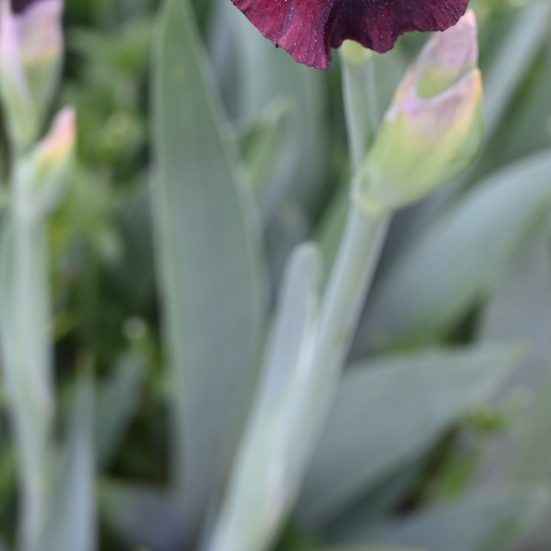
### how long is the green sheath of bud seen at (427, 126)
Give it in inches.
About 1.9 inches, I think.

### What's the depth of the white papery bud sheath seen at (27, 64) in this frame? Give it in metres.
The depth is 0.446 metres.

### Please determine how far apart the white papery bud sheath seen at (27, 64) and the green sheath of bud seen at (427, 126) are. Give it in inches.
Roughly 4.7 inches.

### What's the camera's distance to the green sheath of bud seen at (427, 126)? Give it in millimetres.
It's 383 millimetres away.

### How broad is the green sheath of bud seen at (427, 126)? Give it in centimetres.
Maybe 2.2 centimetres.

